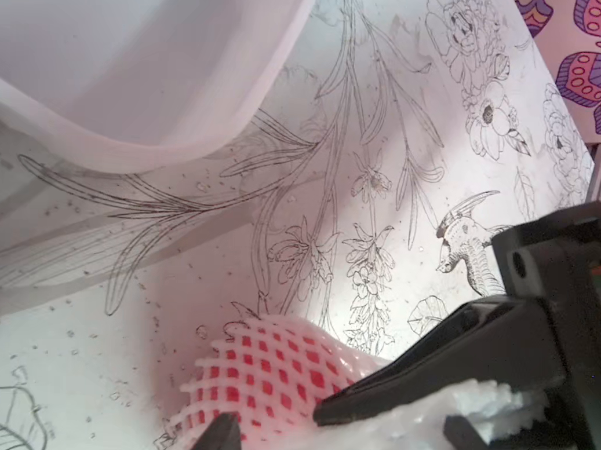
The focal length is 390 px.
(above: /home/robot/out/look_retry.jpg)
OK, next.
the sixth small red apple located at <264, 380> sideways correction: left by 32 mm
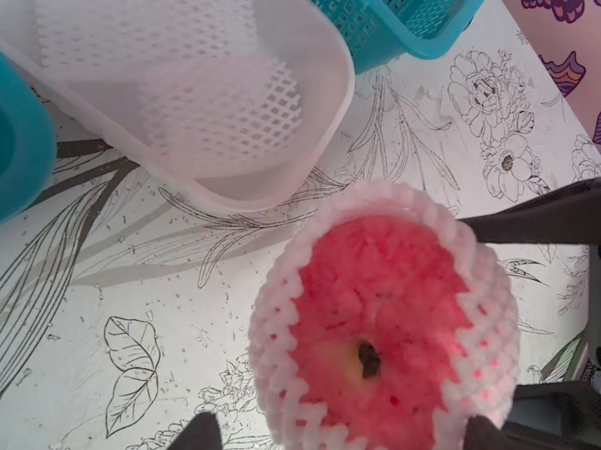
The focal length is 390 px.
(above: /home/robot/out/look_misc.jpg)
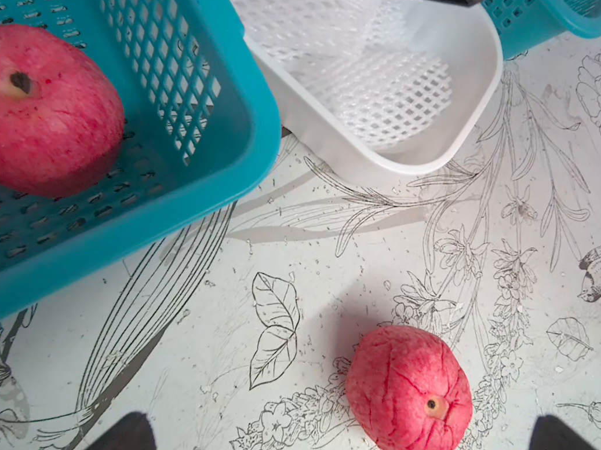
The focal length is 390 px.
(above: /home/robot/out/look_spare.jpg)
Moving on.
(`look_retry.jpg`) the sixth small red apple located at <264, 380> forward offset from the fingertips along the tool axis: 49 mm
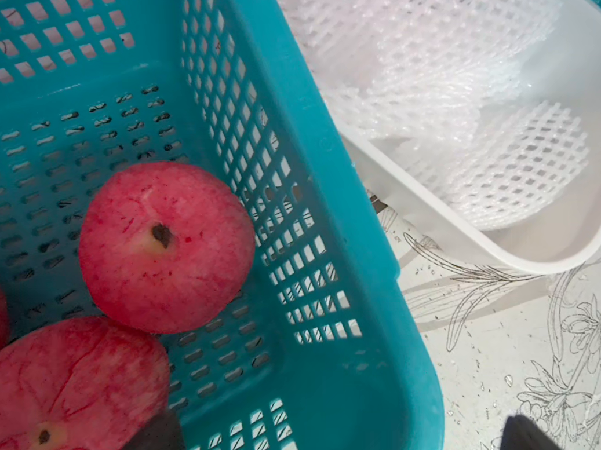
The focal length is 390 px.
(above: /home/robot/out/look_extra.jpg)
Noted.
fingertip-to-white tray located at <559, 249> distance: 157 mm
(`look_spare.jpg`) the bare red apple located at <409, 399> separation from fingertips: 121 mm
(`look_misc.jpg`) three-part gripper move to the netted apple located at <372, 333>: right by 7 mm, up by 18 mm, forward by 14 mm
